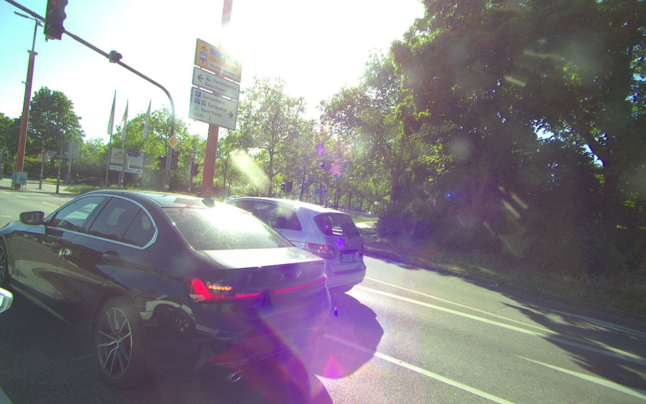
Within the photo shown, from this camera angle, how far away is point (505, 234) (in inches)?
522

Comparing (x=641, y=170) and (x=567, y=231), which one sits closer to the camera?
(x=641, y=170)

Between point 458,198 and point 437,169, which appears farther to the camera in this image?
point 458,198

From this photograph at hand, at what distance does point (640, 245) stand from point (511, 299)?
602 cm

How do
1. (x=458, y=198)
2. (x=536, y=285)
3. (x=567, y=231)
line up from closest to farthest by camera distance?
1. (x=536, y=285)
2. (x=567, y=231)
3. (x=458, y=198)

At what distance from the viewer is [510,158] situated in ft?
36.4

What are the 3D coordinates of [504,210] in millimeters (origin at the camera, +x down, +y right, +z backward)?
(-41, 8310, -15296)

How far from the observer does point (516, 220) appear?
1341cm

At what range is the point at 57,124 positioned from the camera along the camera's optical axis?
180 ft

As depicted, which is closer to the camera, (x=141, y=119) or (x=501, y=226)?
(x=501, y=226)

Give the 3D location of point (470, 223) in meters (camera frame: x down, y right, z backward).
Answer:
(0.48, 6.07, -13.75)

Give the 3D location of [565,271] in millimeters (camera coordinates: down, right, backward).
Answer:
(1924, 7901, -10904)

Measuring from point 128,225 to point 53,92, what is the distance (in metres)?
70.5

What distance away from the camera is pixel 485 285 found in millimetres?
9905

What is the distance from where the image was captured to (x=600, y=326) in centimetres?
670

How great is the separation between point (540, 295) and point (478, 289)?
172cm

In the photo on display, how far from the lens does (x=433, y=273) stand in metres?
11.0

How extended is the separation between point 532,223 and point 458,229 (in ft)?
8.99

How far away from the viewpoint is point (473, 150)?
1188 cm

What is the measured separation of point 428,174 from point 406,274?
24.0 ft

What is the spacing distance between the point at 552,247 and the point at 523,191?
463 cm

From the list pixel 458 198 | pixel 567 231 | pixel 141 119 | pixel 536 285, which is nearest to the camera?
pixel 536 285

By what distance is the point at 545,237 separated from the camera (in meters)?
12.4
